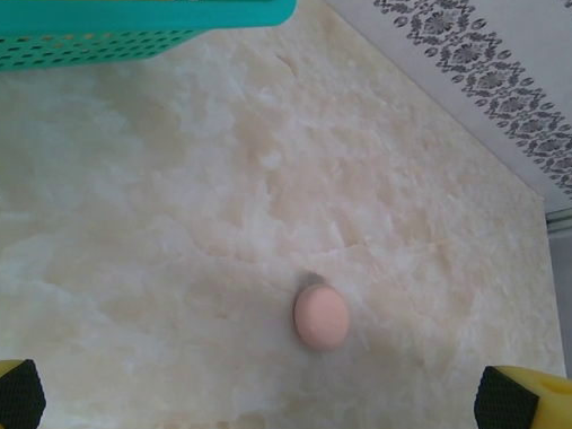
Tell me the distance from the viewpoint to the spot at (107,71). Answer in a sentence.
From the look of it, the spot at (107,71) is 28.2 cm from the camera.

Is the spot at (253,159) at a shallower depth than the spot at (364,138)?
Yes

Does the spot at (422,428) appear deeper in the image than the spot at (10,356)?
Yes

How far away does the spot at (392,210) sit from the point where this was shot? Answer in a sentence.
The distance from the camera to the spot at (392,210) is 46.7 cm.

Let me know the depth of the spot at (42,61). Answer in a sentence.
The camera sees the spot at (42,61) at a depth of 23.6 cm.

Distance between the spot at (392,210) and the spot at (10,356) please
Answer in a sentence.
The spot at (392,210) and the spot at (10,356) are 36.5 cm apart.

Straight-line distance, the spot at (422,428) to the spot at (107,71)? Answer in a sentence.
The 3D distance between the spot at (422,428) and the spot at (107,71) comes to 39.9 cm.

